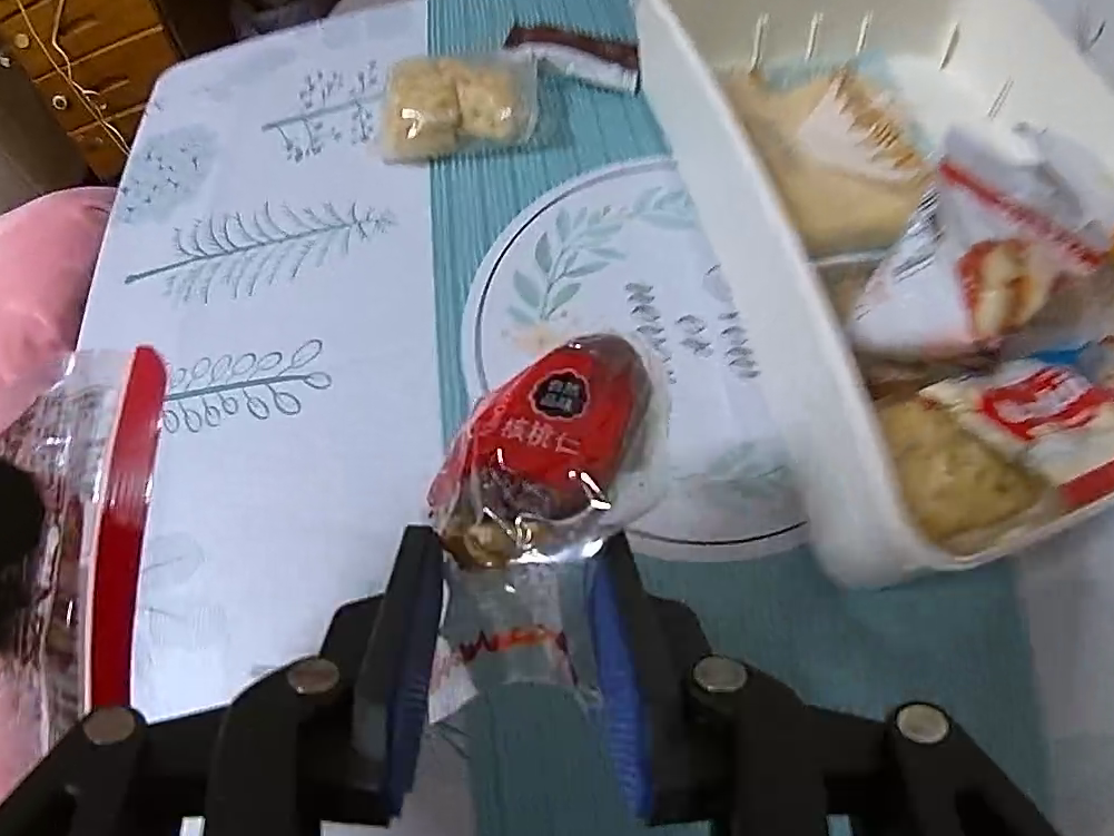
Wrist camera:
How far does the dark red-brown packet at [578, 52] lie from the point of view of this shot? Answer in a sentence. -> It's about 366 millimeters away.
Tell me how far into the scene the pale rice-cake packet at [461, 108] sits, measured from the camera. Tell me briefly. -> Close to 341 millimeters.
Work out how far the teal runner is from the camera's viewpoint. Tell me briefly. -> Around 325 millimeters.
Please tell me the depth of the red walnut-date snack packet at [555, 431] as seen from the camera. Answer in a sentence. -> I'd say 116 millimeters.
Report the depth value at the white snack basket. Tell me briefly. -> 226 millimeters.
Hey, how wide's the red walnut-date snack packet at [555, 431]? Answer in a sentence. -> My estimate is 45 millimeters.
